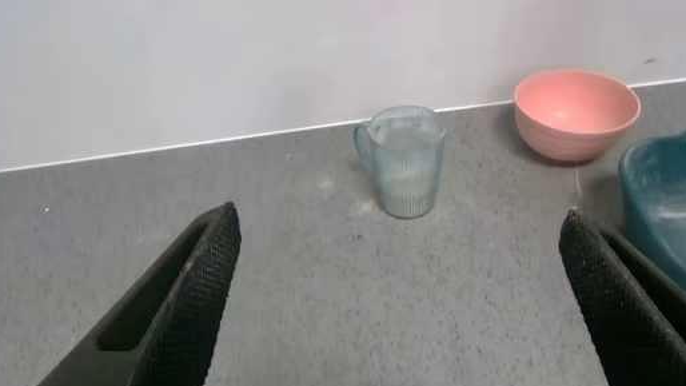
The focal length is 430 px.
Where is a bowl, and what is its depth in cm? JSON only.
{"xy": [575, 104], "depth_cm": 57.7}
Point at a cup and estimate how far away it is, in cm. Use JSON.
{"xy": [401, 138], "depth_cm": 49.7}
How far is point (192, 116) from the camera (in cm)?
63.8
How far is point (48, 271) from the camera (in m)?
0.514
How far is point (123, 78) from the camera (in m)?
0.589
